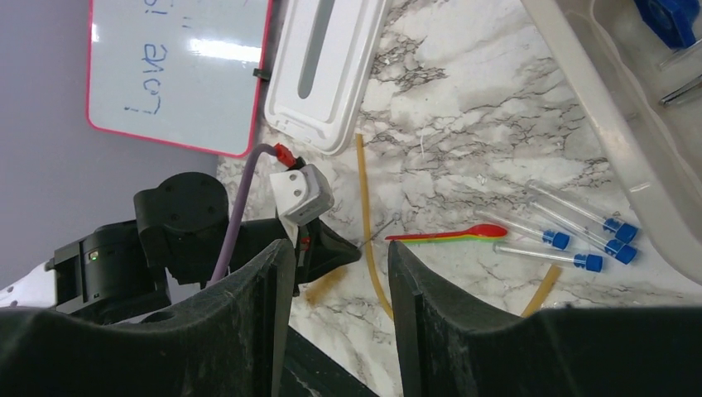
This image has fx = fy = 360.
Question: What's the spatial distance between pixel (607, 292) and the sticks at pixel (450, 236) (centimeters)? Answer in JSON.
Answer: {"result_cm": 13.6}

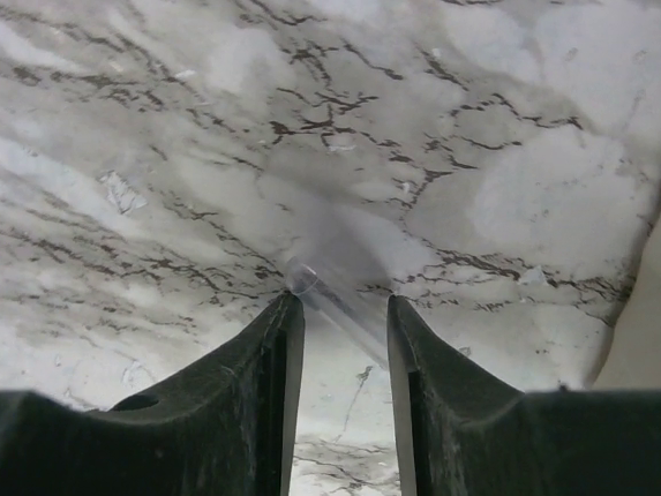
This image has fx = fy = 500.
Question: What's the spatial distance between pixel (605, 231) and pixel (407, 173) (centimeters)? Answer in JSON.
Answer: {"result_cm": 6.8}

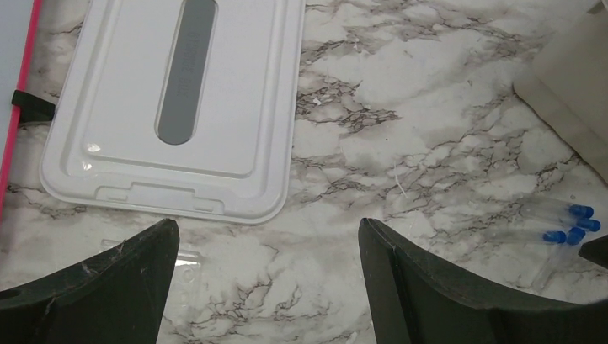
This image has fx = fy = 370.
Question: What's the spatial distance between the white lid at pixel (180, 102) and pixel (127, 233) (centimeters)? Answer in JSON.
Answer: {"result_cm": 12.8}

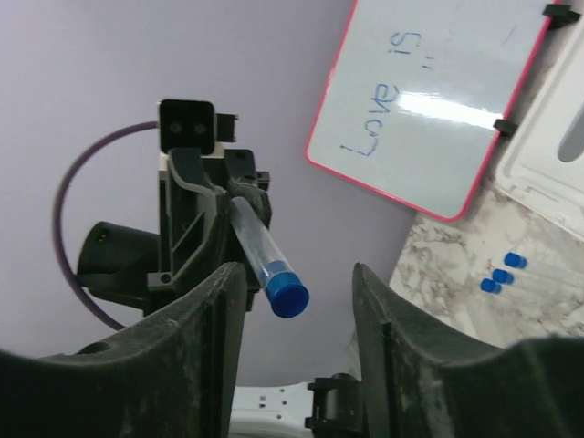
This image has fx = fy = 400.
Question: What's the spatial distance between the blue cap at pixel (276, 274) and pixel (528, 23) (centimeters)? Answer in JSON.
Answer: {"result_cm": 53.9}

